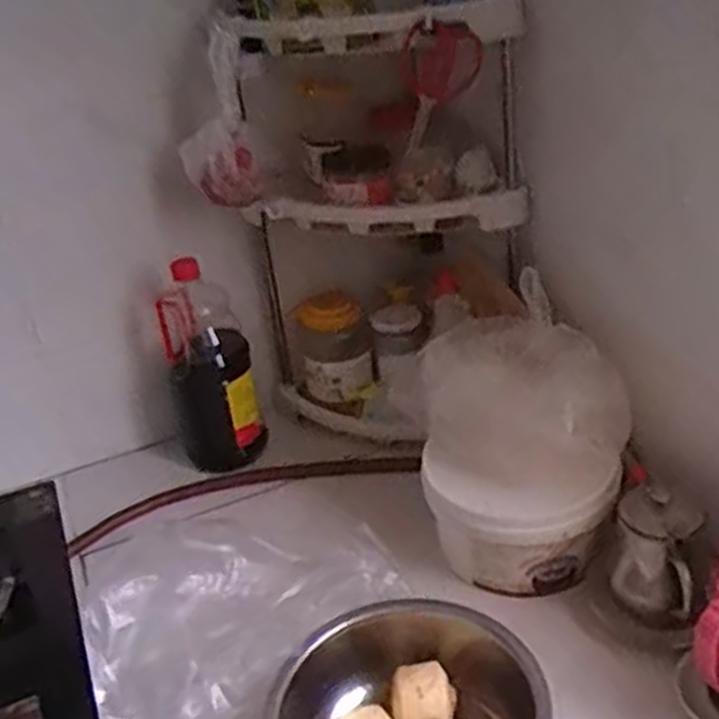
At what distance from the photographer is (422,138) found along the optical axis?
3.055ft

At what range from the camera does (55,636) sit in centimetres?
91.3

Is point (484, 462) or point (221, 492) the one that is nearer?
point (484, 462)

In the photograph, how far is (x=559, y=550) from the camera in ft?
2.694

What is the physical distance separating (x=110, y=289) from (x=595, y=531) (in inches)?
36.43

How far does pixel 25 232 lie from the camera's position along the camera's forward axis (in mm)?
1318

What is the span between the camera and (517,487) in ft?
2.584

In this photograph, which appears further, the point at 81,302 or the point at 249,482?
the point at 81,302

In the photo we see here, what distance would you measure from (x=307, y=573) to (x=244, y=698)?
0.158 metres

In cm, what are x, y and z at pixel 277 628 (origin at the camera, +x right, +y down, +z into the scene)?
(-7.6, 24.9, 77.1)

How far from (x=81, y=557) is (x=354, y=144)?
0.611 metres

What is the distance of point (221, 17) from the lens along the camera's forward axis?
92.5 cm

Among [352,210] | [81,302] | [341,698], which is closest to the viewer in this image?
[341,698]

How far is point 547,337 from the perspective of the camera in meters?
0.861

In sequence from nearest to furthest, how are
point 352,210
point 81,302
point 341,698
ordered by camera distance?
1. point 341,698
2. point 352,210
3. point 81,302

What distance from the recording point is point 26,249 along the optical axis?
134.3cm

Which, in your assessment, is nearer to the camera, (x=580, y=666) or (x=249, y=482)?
(x=580, y=666)

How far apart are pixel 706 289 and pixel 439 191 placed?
0.391m

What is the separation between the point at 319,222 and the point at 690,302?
510 millimetres

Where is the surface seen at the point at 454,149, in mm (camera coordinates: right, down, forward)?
(110, -243, 965)

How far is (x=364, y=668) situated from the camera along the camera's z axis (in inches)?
30.34

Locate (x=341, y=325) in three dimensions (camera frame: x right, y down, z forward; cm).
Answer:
(-2.5, -4.6, 112.6)

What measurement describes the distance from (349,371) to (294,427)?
11.4cm
